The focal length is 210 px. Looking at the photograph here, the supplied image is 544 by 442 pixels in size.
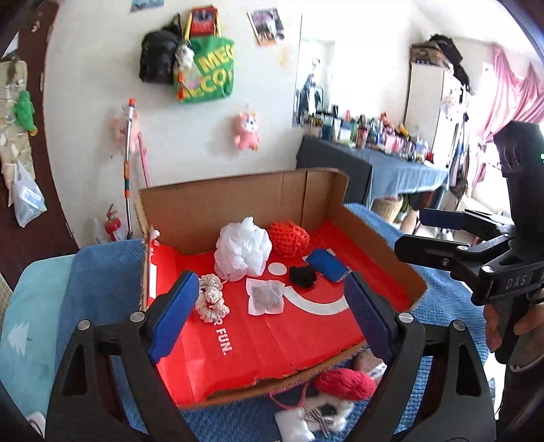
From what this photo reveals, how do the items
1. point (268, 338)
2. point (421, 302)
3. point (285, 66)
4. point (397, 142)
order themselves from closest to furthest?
point (268, 338)
point (421, 302)
point (285, 66)
point (397, 142)

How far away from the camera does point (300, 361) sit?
0.669 feet

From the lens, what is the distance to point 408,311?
0.23 metres

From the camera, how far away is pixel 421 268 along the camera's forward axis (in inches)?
13.77

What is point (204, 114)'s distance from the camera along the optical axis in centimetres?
110.4

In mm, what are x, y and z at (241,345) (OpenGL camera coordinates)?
(-35, -158, -222)

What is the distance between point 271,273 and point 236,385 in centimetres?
19.0

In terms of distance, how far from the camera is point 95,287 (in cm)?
25.1

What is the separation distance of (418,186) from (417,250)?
1453mm

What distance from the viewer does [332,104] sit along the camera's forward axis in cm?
138.2

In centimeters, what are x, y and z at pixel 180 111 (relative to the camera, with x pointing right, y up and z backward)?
(-52.2, 61.8, -103.0)

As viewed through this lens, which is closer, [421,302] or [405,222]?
[421,302]

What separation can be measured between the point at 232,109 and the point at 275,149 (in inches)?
16.38

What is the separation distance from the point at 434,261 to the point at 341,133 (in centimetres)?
147.8

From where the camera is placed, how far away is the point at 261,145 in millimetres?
1356

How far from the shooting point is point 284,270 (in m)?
0.34

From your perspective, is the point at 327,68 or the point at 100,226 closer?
the point at 100,226

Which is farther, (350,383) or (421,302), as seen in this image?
(421,302)

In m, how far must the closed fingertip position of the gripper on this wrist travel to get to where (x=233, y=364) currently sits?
0.16

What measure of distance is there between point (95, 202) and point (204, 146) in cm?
86.2

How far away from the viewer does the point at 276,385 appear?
15.7 cm

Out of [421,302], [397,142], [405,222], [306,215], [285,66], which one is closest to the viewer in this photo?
[421,302]

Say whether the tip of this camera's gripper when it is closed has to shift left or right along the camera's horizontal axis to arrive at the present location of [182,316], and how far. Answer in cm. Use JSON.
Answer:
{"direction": "left", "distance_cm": 4.2}

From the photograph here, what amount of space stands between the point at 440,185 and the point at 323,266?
5.870 ft

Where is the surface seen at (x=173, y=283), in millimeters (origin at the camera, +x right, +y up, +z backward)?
(-141, -96, -273)

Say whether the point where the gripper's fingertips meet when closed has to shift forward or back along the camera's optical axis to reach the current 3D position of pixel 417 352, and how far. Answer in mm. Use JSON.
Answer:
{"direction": "back", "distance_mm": 84}

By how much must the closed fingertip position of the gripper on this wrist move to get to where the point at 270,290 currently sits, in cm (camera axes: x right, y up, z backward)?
(0.2, -7.0, -15.7)
